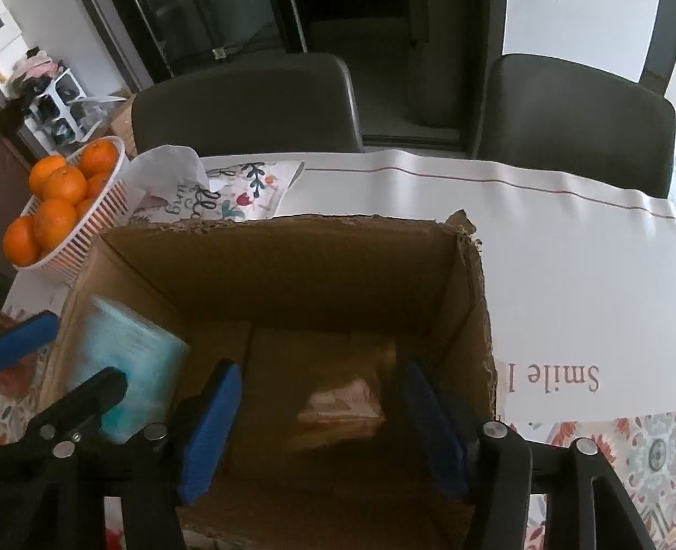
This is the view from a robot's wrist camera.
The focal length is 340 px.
**Which object has the greater depth, the white table runner at (590, 251) or point (194, 46)?**
point (194, 46)

**Point (186, 442) and point (326, 14): how much farther off is the second one?**
2.194 m

**the depth at point (401, 290)?**
0.201 m

**Roughly how far is point (548, 322) from the white table runner at (590, 251) in the actual scene?**
0.111 m

**Estimate how far from the lens point (335, 49) is.**
2.043 m

**Which object has the greater depth, point (442, 69) or point (548, 322)?**
point (442, 69)

**how far away is point (326, 14) from point (401, 290)**
3.059 m

